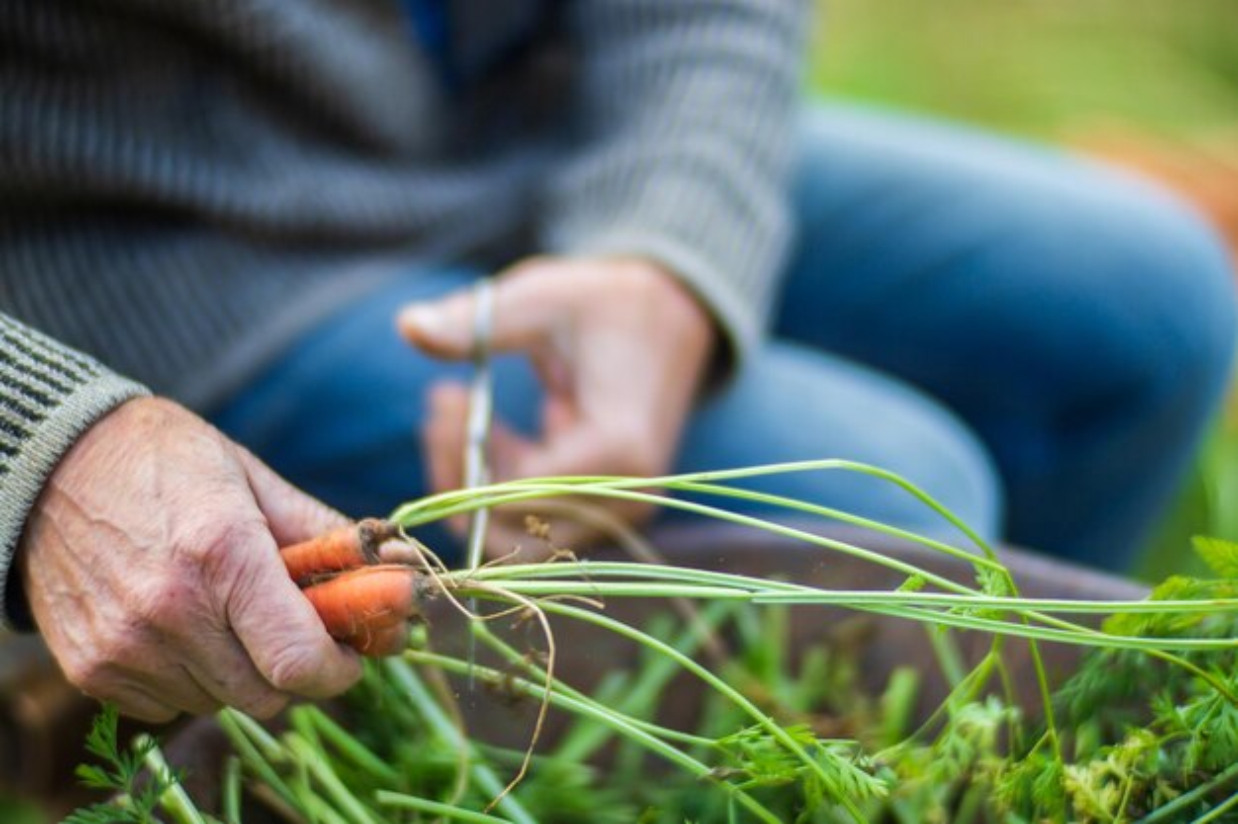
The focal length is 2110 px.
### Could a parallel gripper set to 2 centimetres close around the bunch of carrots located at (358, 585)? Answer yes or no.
No

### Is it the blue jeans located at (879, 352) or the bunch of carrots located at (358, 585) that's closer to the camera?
bunch of carrots

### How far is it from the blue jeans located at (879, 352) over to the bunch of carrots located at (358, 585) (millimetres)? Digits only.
546

